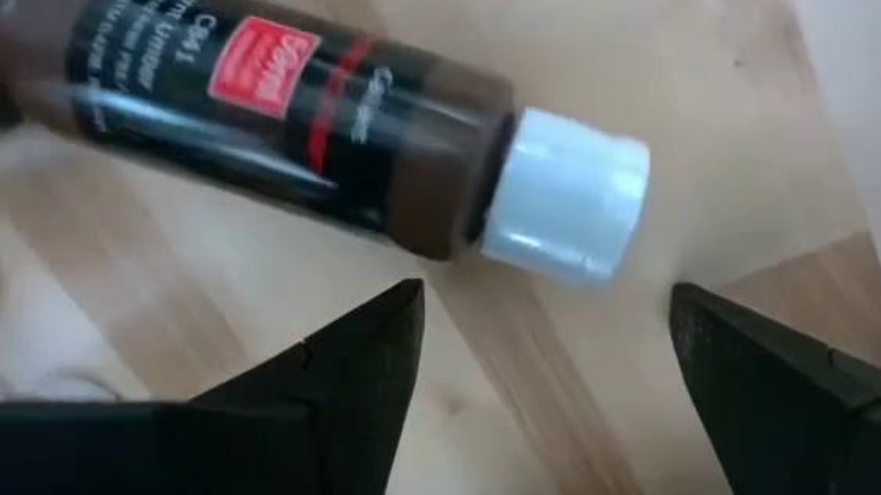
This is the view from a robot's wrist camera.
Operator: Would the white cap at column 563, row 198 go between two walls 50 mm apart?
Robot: yes
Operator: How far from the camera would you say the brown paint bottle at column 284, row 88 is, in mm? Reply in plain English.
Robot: The brown paint bottle at column 284, row 88 sits 79 mm from the camera.
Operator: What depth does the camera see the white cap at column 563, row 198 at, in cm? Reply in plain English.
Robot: The z-distance from the camera to the white cap at column 563, row 198 is 8.3 cm.
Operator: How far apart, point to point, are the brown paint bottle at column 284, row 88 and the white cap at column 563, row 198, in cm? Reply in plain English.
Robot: Between the brown paint bottle at column 284, row 88 and the white cap at column 563, row 198, the distance is 4.7 cm.
